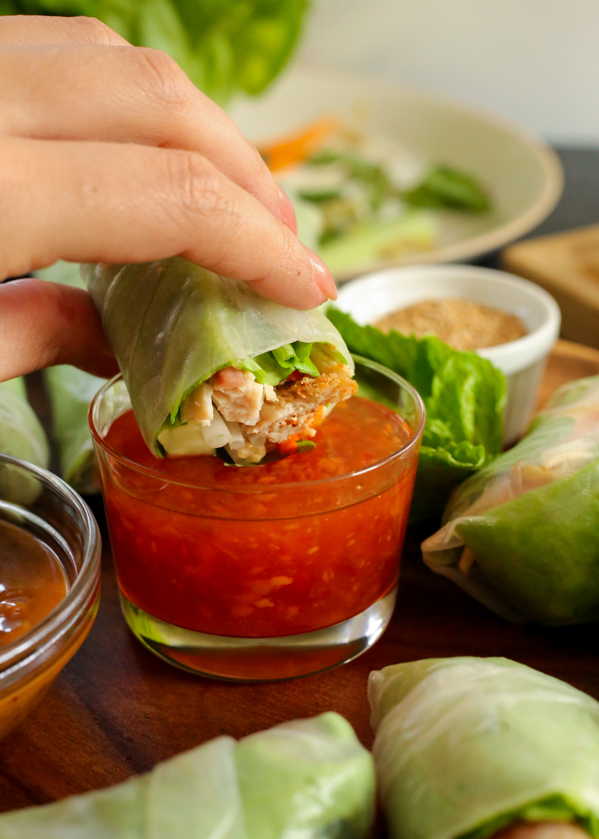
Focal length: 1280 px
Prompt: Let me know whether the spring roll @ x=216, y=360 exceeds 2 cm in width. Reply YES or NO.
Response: YES

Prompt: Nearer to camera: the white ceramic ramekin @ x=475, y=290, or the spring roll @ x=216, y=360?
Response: spring roll

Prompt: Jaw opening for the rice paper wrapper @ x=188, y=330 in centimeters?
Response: 5.0

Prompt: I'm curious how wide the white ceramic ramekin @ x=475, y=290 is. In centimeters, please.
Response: 6.3

